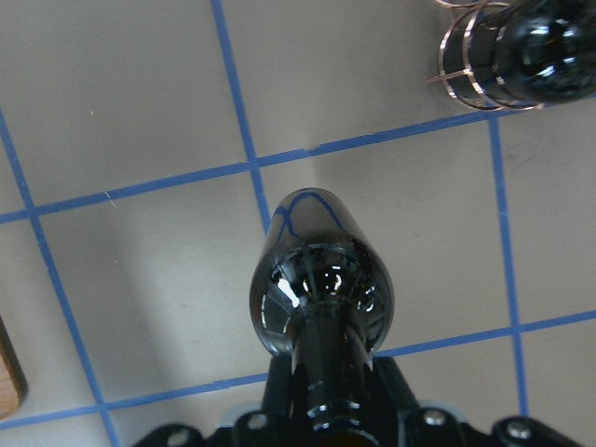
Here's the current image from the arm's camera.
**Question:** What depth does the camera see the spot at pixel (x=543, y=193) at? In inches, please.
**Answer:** approx. 17.4 in

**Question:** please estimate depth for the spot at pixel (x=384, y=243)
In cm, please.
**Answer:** approx. 45.5 cm

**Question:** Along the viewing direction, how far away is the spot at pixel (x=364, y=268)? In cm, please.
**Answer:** approx. 19.8 cm

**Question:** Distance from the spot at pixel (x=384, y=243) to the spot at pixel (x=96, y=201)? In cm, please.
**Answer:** approx. 30.4 cm

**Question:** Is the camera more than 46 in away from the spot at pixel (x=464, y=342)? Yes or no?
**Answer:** no

